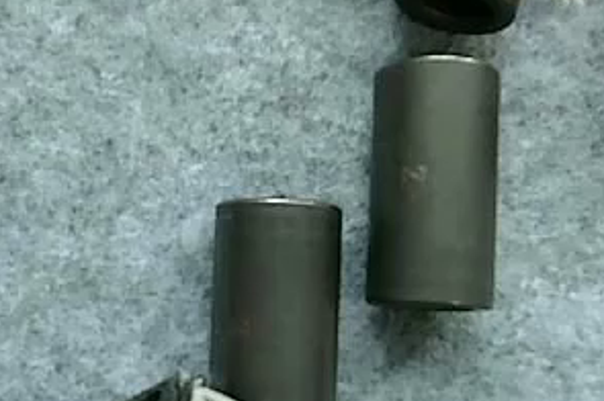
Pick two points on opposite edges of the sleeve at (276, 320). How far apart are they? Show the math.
Actual size ≈ 1.7 cm
Opposite edges: (212, 318), (337, 323)
Size in the image = √((337 − 212)² + (323 − 318)²) = 125 px
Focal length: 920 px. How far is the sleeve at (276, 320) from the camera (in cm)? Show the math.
Distance from the camera = focal length × actual size / size in the image = 920 × 1.7 / 125 = 12.5 cm
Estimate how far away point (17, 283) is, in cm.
13.5
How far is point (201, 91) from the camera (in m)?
0.138
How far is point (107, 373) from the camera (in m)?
0.135
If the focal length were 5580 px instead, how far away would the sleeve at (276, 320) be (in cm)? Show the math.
Distance from the camera = focal length × actual size / size in the image = 5580 × 1.7 / 125 = 75.9 cm
